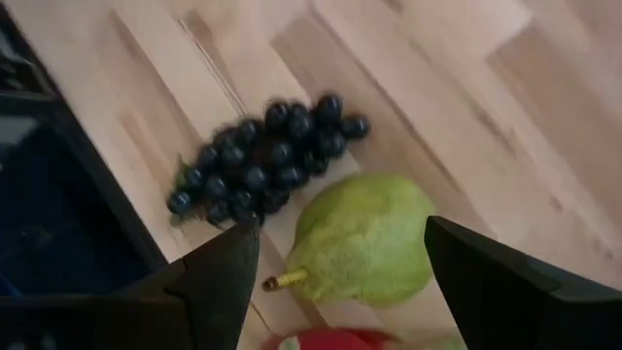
Input: Is the fruit at <355, 126> small enough across to fit a 0.3 inches opening?
Output: No.
Input: Using depth, how far is the fruit at <355, 126> from the pear at <357, 258>? Give it in inches.
Output: About 3.1 inches.
Input: Range to the pear at <357, 258>? Give it in inches.
Output: About 5.7 inches.
